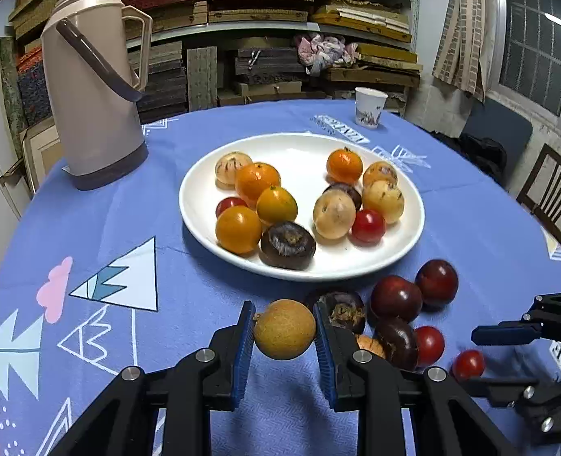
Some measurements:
Question: Which lies at a shorter distance from the camera: the white plate at <414, 229> or the spot at pixel <259, 318>? Tell me briefly.
Answer: The spot at pixel <259, 318> sits closer.

Question: So is the tan round fruit at <284, 329> further from the camera than 200 mm, would you say?
Answer: no

Question: The dark brown fruit at <342, 310> and the spot at pixel <265, 157>: which one is nearer to the camera? Tell me briefly.
Answer: The dark brown fruit at <342, 310> is the nearer one.

Question: Is the spot at pixel <431, 243> nearer the camera than the paper cup at <370, 107> is?
Answer: yes

Question: The spot at pixel <423, 434> — depth? Tell me briefly.
Answer: The camera is 45 mm from the spot at pixel <423, 434>.

